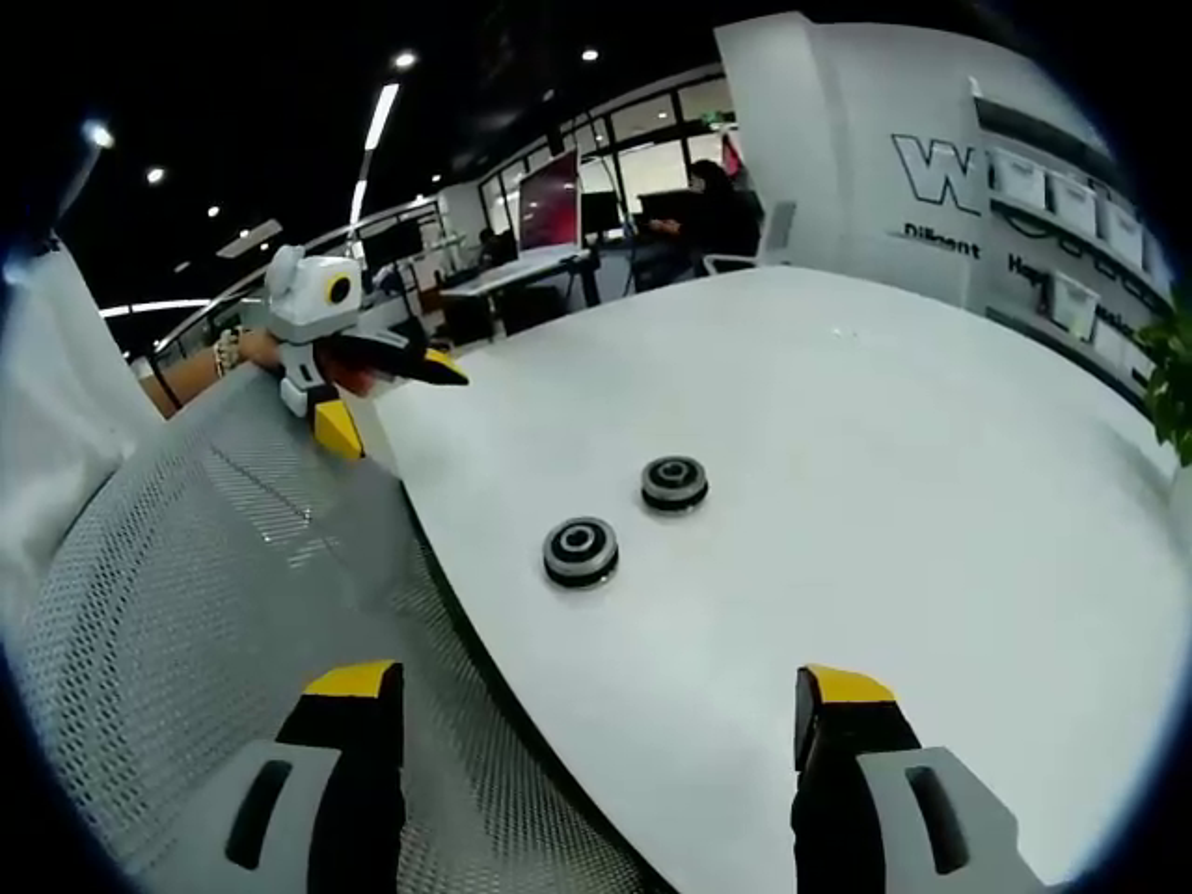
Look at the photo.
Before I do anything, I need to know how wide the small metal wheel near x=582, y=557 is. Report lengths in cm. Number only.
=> 4.1
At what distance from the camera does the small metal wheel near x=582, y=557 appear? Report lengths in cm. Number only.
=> 20.8
